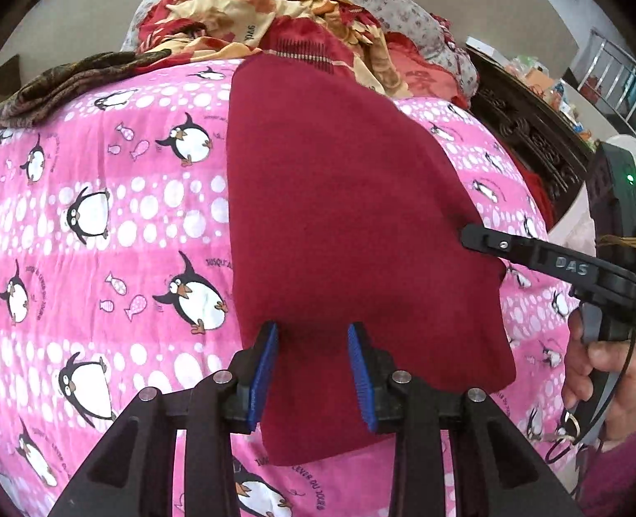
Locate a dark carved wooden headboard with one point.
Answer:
(534,138)

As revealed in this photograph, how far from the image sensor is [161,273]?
0.523 ft

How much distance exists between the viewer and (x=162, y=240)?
0.166 m

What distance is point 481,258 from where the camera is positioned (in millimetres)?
185

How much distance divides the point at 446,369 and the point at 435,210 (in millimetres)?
120

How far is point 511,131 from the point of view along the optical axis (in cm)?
78.4

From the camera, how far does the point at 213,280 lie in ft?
0.551

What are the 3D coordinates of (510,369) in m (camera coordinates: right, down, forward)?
(0.172, 0.098, 0.162)

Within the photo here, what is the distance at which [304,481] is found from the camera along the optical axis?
11.4 centimetres

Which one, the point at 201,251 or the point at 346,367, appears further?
the point at 201,251

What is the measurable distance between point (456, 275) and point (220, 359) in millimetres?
177

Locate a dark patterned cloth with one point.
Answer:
[58,84]

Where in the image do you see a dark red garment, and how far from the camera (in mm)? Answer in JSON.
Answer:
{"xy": [348, 217], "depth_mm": 154}

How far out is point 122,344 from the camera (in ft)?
0.425

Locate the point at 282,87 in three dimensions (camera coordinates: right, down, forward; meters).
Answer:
(-0.028, -0.140, 0.172)

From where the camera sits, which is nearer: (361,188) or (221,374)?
(221,374)

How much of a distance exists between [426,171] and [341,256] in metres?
0.112

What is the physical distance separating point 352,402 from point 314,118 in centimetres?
19.1

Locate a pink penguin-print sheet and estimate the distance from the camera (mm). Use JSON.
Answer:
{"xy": [107, 233], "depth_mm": 155}

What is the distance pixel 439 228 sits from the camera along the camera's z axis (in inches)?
7.06

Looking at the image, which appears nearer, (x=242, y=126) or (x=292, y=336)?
(x=292, y=336)
